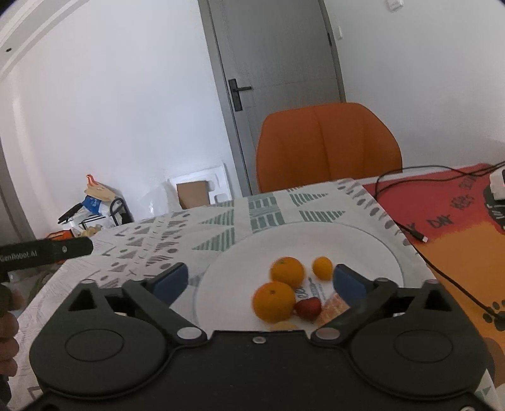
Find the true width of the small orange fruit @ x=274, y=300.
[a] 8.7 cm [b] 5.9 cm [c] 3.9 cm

c

